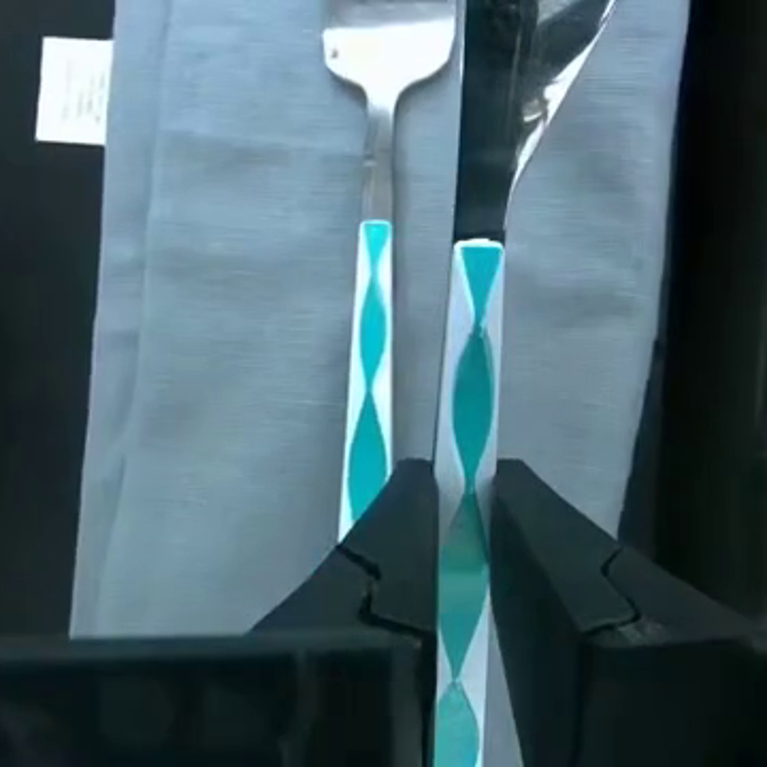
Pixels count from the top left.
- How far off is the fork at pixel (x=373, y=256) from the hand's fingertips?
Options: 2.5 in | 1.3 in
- 2.5 in
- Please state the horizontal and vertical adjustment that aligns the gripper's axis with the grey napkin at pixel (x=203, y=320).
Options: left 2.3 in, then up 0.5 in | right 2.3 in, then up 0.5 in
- left 2.3 in, then up 0.5 in
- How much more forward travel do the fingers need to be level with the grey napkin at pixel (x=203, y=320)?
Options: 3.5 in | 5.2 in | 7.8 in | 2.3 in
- 2.3 in
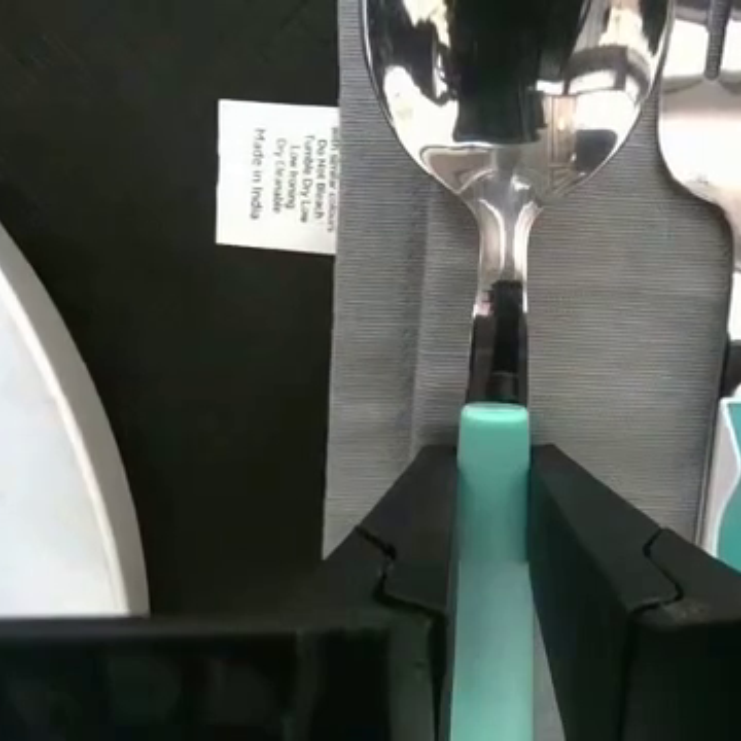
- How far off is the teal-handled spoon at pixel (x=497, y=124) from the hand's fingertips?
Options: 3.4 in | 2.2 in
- 2.2 in
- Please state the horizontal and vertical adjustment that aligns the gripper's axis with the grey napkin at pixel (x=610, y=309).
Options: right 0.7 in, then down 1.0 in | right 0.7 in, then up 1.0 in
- right 0.7 in, then up 1.0 in
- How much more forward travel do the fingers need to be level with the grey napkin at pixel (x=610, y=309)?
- 0.4 in
